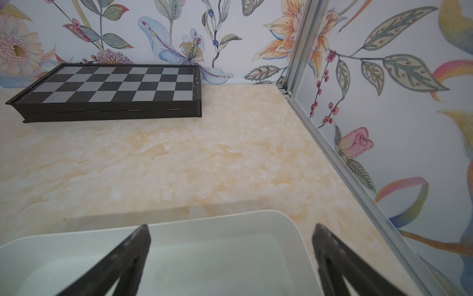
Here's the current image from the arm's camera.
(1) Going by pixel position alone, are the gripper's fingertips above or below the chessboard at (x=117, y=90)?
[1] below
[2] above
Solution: [1]
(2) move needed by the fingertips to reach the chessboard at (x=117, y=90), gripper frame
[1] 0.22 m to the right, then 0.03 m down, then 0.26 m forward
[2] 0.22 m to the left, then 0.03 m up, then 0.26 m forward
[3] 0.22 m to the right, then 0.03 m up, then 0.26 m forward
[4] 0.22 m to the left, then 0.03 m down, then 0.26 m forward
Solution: [2]
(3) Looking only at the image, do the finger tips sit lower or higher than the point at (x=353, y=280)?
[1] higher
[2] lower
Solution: [1]
